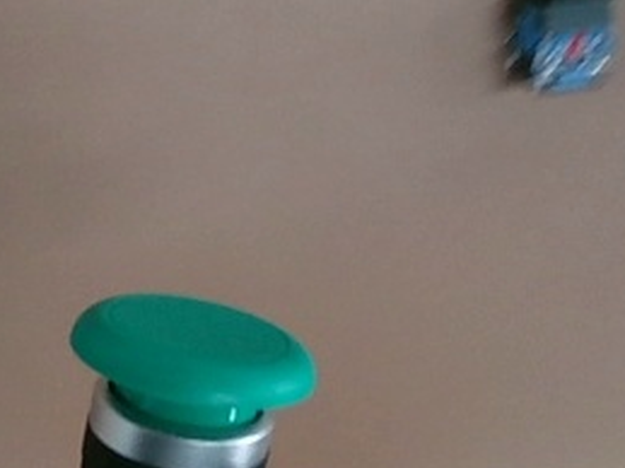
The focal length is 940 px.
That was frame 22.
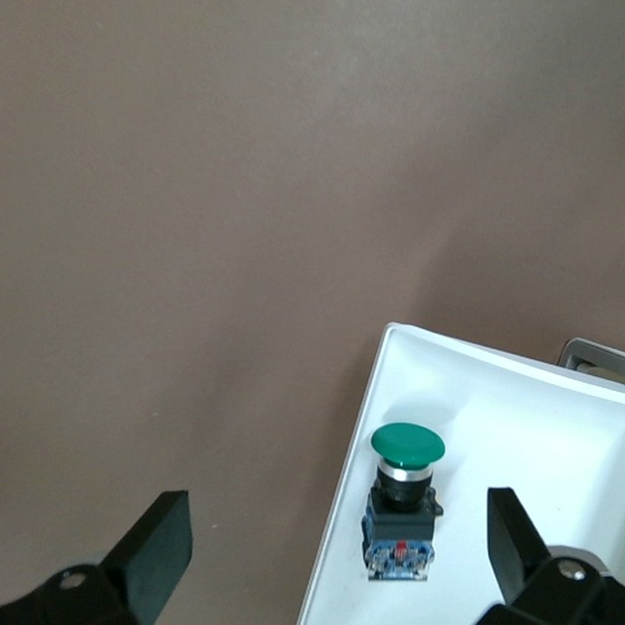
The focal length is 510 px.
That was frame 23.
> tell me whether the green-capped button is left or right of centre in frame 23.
Right
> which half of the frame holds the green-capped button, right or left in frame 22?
Left
